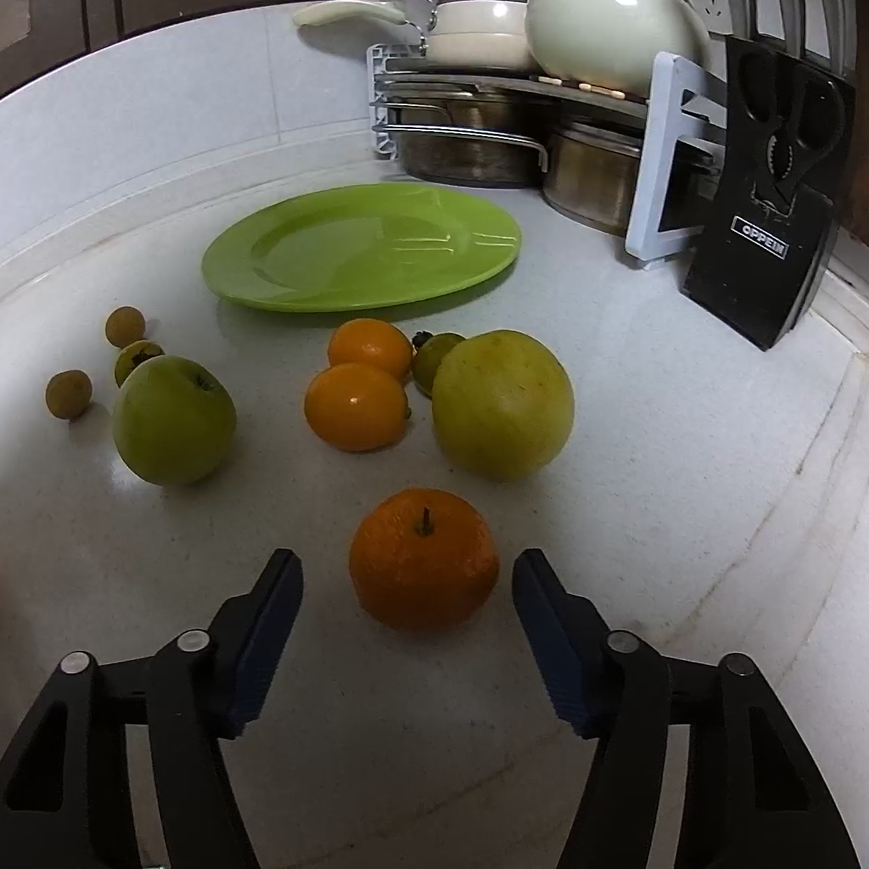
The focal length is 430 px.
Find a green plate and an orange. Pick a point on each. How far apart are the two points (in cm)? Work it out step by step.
Green plate: pixel (391, 243), depth ≈ 28.5 cm
Orange: pixel (422, 553), depth ≈ 10.2 cm
Offset in the image plane ≈ 16.8 cm
Depth offset = 28.5 − 10.2 = 18.3 cm
Distance = √(offset in the image plane² + depth offset²) = √(16.8² + 18.3²) = 24.8 cm
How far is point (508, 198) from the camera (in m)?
0.378
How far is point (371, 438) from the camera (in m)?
0.152
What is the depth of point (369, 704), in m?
0.106
